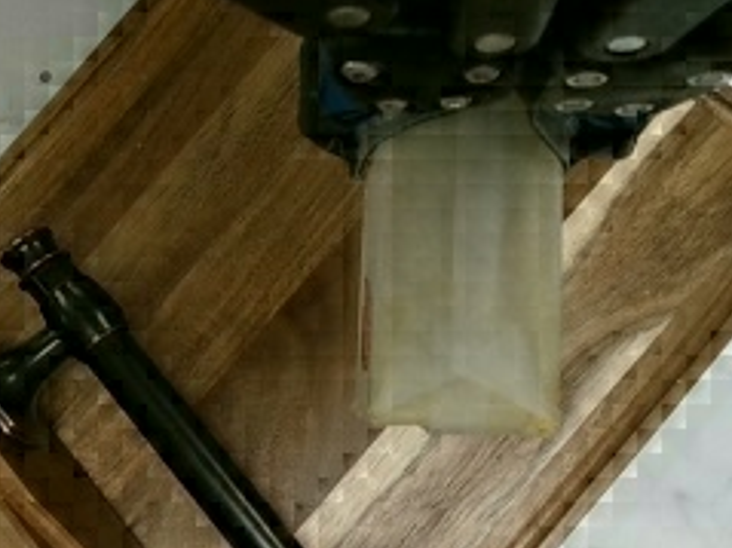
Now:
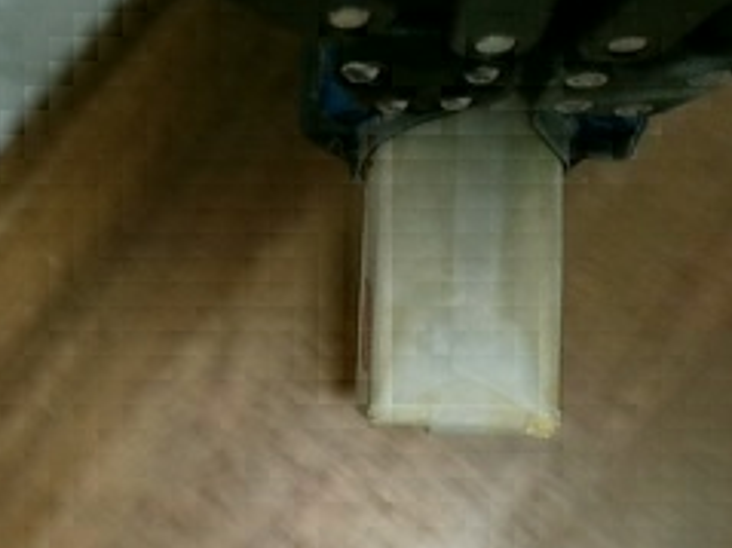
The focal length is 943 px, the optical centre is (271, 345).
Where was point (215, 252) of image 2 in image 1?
[224, 74]
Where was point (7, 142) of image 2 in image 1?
[121, 24]
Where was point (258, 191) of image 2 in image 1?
[245, 45]
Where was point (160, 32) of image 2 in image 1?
out of view
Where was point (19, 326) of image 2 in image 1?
[127, 110]
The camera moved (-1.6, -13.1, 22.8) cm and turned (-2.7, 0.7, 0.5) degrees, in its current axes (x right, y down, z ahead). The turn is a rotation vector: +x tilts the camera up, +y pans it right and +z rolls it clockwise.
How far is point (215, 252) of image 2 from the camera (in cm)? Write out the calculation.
In image 1: (224, 74)
Lens distortion: small
With the camera's turn undone = (224, 74) rotated by (2.7, -0.7, -0.5) degrees = (209, 25)
Disparity in y = 25 - 252 = -227 px
Pixels from centre = 25 - 345 = -320 px
Depth = (focal length * move down - pixels from centre * move ahead) / disparity = (943 * (-13.1) - (-320) * 22.8) / (-227) = (-12353.3 - (-7296)) / (-227) = -5057.3 / (-227) = 22.3 cm
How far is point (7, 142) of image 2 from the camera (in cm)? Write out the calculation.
In image 1: (121, 24)
Lens distortion: small
With the camera's turn undone = (121, 24) rotated by (2.7, -0.7, -0.5) degrees = (103, -26)
Disparity in y = -26 - 142 = -168 px
Pixels from centre = -26 - 345 = -371 px
Depth = (focal length * move down - pixels from centre * move ahead) / disparity = (943 * (-13.1) - (-371) * 22.8) / (-168) = (-12353.3 - (-8458.8)) / (-168) = -3894.5 / (-168) = 23.2 cm
